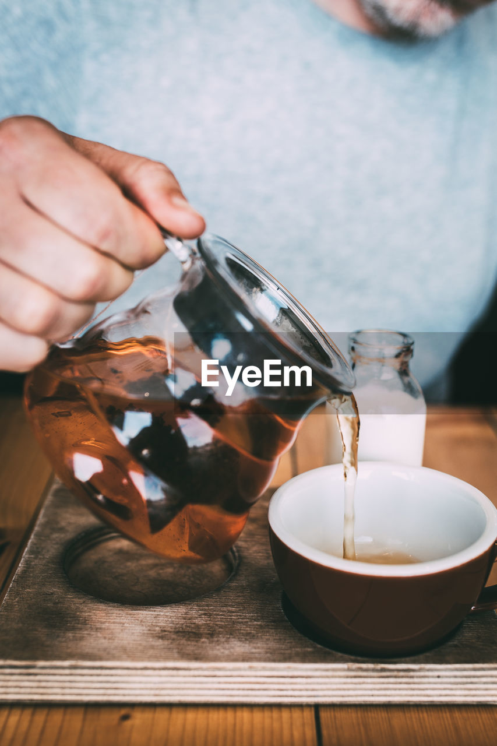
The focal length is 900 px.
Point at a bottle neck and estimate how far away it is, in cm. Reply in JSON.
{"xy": [381, 349], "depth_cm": 51.0}
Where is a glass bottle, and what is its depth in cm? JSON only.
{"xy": [387, 397], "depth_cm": 52.1}
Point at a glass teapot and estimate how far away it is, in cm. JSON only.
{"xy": [184, 402], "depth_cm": 36.5}
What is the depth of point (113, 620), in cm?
39.8
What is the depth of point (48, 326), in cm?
36.8
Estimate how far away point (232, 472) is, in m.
0.36
